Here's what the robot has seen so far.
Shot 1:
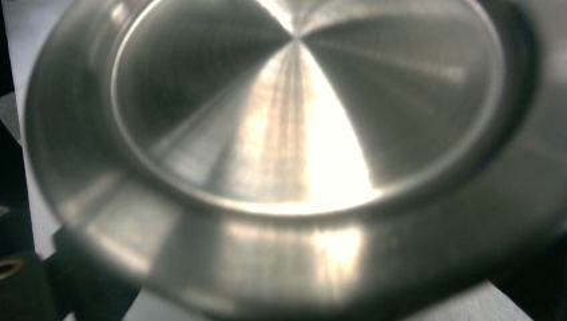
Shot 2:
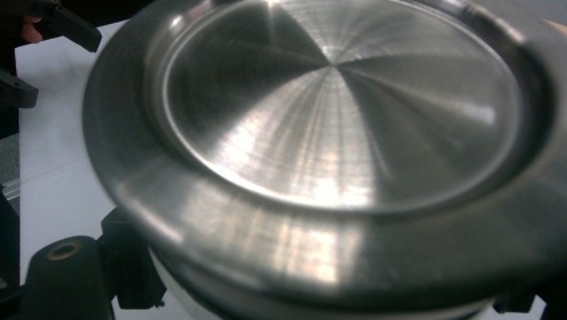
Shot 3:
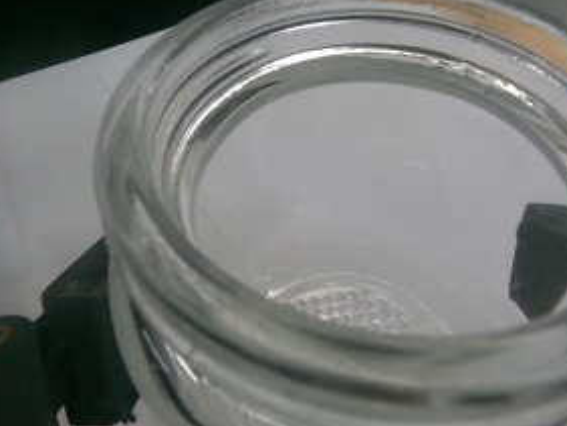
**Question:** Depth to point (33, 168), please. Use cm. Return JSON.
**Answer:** {"value_cm": 32.4}

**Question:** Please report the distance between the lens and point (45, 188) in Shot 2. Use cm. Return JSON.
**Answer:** {"value_cm": 21.9}

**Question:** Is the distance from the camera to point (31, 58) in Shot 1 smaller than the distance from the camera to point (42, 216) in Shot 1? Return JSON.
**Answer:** {"value": false}

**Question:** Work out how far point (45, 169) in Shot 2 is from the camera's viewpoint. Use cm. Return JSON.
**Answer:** {"value_cm": 23.2}

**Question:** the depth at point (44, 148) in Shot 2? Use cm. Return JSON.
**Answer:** {"value_cm": 24.7}

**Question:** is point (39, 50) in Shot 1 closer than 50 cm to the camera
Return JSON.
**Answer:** {"value": true}

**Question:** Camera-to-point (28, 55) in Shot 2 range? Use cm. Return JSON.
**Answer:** {"value_cm": 34.0}

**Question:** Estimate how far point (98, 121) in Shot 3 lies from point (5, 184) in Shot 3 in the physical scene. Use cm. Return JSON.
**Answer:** {"value_cm": 8.1}

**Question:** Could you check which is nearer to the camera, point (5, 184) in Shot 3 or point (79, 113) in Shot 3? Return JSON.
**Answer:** {"value": "point (5, 184) in Shot 3"}

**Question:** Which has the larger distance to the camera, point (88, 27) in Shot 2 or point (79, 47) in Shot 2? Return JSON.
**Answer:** {"value": "point (79, 47) in Shot 2"}

